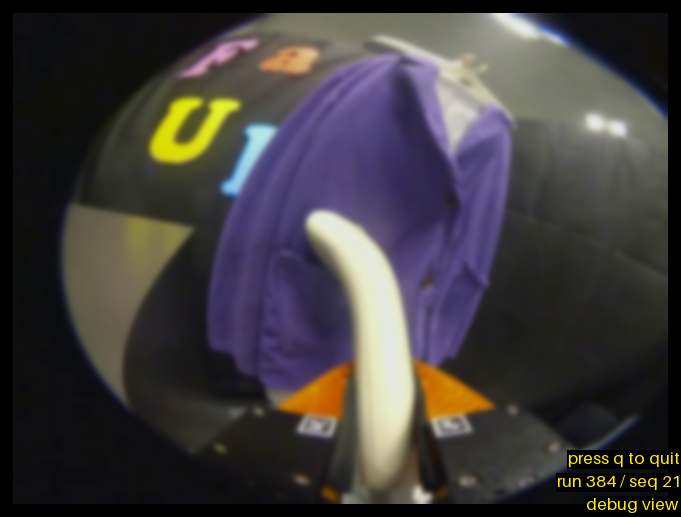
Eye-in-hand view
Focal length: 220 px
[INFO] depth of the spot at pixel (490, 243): 29.9 cm
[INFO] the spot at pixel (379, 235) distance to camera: 24.9 cm
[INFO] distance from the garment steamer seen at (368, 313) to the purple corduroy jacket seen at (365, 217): 14.6 cm
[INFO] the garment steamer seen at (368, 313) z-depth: 11.9 cm
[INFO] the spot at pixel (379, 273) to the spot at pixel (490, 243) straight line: 27.1 cm
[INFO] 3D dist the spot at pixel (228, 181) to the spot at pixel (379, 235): 64.6 cm
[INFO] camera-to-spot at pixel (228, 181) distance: 64.7 cm
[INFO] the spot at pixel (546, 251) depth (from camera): 48.5 cm
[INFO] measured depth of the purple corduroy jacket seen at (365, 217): 23.8 cm
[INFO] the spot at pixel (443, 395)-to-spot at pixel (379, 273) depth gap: 5.9 cm
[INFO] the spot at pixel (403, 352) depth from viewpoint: 10.5 cm
